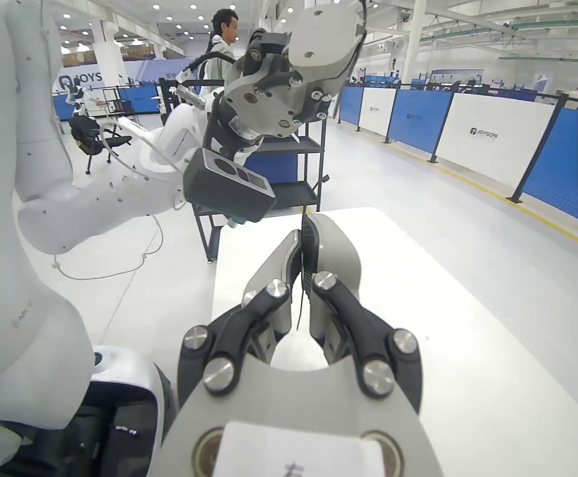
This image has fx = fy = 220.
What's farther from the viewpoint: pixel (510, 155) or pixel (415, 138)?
pixel (415, 138)
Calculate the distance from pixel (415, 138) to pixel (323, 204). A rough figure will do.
about 2.4 metres
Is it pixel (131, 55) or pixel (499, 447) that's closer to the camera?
pixel (499, 447)
